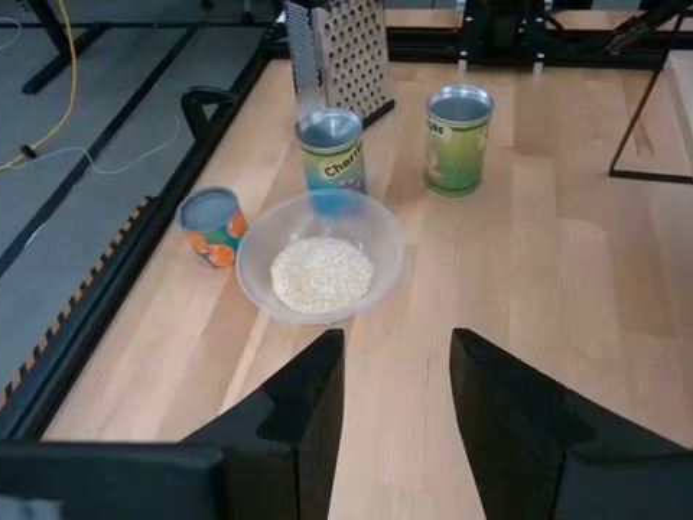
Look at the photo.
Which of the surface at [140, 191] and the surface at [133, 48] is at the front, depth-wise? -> It looks like the surface at [140, 191] is nearer.
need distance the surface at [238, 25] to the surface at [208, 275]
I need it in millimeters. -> Roughly 2726 mm in a straight line.
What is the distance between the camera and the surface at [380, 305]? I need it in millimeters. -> About 449 mm.
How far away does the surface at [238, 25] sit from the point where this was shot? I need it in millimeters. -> Approximately 2777 mm.
